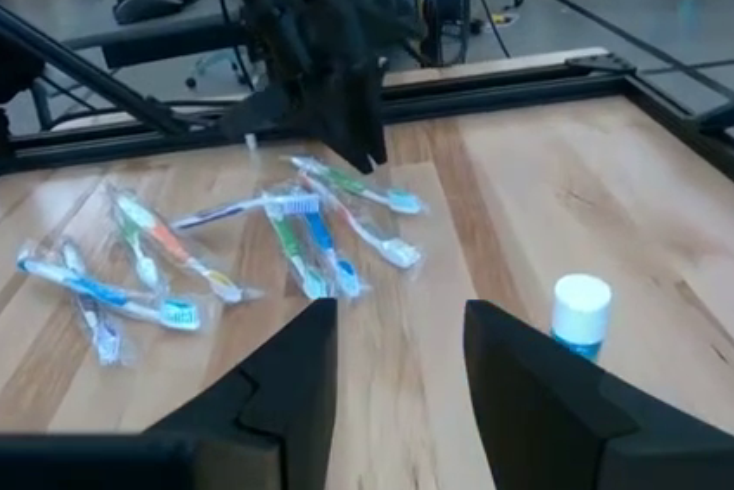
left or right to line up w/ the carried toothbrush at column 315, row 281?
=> left
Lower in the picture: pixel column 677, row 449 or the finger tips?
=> pixel column 677, row 449
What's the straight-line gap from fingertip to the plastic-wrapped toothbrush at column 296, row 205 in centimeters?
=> 38.4 centimeters
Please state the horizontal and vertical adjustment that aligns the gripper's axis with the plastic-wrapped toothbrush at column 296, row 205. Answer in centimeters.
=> left 5.6 centimeters and down 10.0 centimeters
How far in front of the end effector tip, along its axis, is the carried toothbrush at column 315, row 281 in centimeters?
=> 26.6 centimeters
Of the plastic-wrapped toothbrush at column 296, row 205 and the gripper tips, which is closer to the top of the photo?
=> the plastic-wrapped toothbrush at column 296, row 205
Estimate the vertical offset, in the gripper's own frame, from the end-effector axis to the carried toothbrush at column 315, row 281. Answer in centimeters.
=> down 12.3 centimeters
